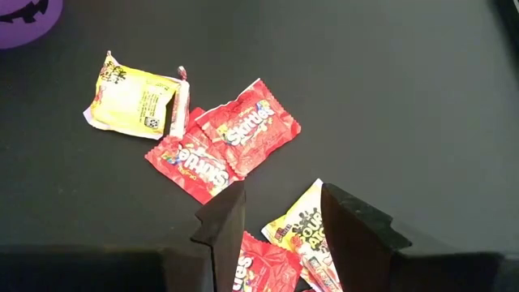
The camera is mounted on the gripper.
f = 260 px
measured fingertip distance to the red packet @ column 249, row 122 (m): 0.15
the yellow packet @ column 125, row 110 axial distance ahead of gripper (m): 0.14
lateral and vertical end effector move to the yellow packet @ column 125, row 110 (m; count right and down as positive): -0.14, 0.00
